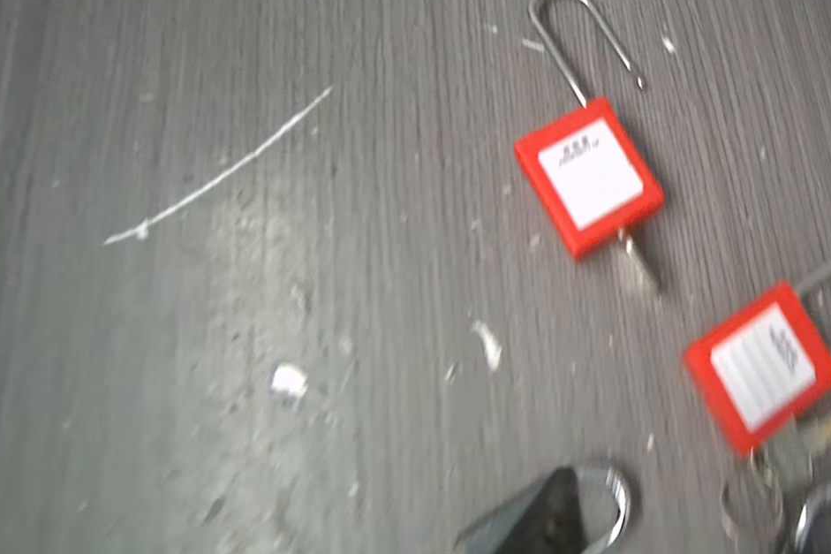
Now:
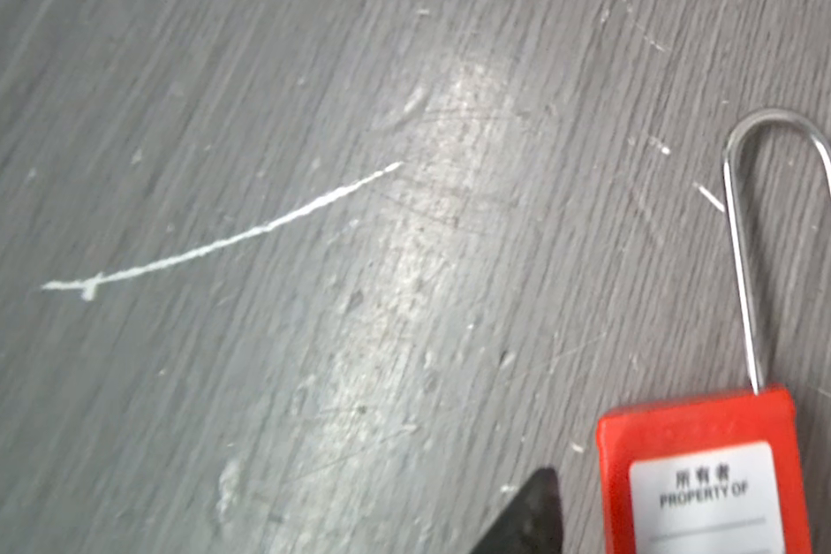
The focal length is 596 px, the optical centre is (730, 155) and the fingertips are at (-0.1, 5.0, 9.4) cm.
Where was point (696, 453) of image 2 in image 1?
[569, 137]
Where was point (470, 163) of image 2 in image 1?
[376, 73]
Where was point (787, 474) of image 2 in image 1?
[617, 129]
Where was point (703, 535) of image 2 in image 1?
[586, 169]
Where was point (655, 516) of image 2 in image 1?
[559, 170]
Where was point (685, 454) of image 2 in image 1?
[563, 140]
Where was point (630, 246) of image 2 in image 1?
[495, 84]
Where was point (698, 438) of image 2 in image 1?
[567, 131]
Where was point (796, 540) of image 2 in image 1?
[631, 152]
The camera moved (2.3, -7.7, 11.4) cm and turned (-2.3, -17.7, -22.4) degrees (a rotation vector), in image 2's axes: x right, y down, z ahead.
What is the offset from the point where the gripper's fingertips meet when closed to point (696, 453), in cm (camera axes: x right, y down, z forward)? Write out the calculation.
In image 1: (569, 137)
Lens distortion: small
Corrected for the turn = (569, 137) rotated by (2.3, 17.7, 22.4) degrees = (775, 91)
Disparity in y = 91 - 453 = -362 px
Pixels from centre = 91 - 155 = -64 px
Depth = (focal length × move down - pixels from centre × move ahead) / disparity = (596 × (-7.7) - (-64) × 11.4) / (-362) = (-4589.2 - (-729.6)) / (-362) = -3859.6 / (-362) = 10.7 cm
Right of the camera ≈ -0.6 cm
Down from the camera ≈ 5.0 cm
Offset = (right, down, depth) - fingertips = (-0.6, 5.0, 10.7) - (-0.1, 5.0, 9.4) = (-0.5, 0.0, 1.3) cm
Would the fingertips close on that exact spot? maybe
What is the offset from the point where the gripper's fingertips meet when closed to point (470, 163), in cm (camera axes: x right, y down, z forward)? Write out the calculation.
In image 1: (376, 73)
Lens distortion: small
Corrected for the turn = (376, 73) rotated by (2.3, 17.7, 22.4) degrees = (640, -24)
Disparity in y = -24 - 163 = -187 px
Pixels from centre = -24 - 155 = -179 px
Depth = (focal length × move down - pixels from centre × move ahead) / disparity = (596 × (-7.7) - (-179) × 11.4) / (-187) = (-4589.2 - (-2040.6)) / (-187) = -2548.6 / (-187) = 13.6 cm
Right of the camera = (x - centre x) × depth / focal length = (470 - 730) × 13.6 / 596 = -5.9 cm
Down from the camera = (y - centre y) × depth / focal length = (163 - 155) × 13.6 / 596 = 0.2 cm
Offset = (right, down, depth) - fingertips = (-5.9, 0.2, 13.6) - (-0.1, 5.0, 9.4) = (-5.8, -4.8, 4.2) cm
Would the fingertips close on that exact spot? no
